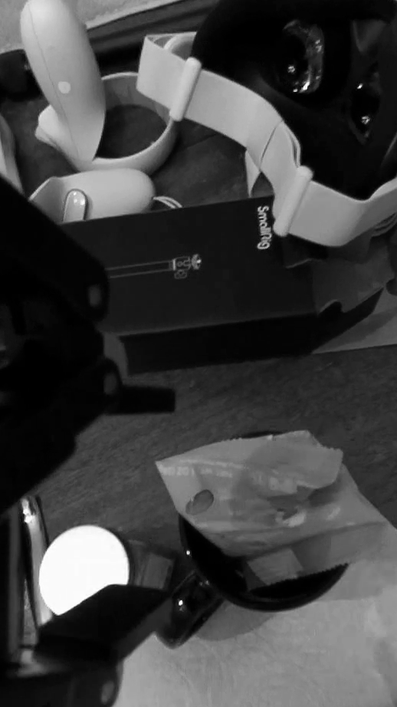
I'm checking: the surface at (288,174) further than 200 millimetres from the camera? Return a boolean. true
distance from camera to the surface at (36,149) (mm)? 485 millimetres
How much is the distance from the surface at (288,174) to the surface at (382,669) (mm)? 280 millimetres
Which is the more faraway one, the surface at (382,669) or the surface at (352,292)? the surface at (352,292)
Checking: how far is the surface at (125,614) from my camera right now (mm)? 141 millimetres
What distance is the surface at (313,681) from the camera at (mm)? 306 millimetres
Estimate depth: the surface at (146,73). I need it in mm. 390 millimetres
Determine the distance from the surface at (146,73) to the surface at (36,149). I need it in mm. 139 millimetres
